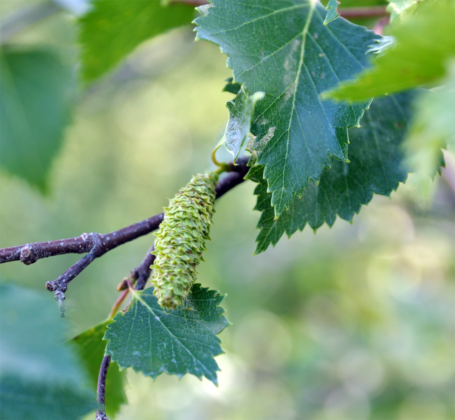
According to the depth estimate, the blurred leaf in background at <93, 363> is 13.2 cm from the camera.
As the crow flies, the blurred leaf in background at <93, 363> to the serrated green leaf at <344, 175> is 6.7 cm.
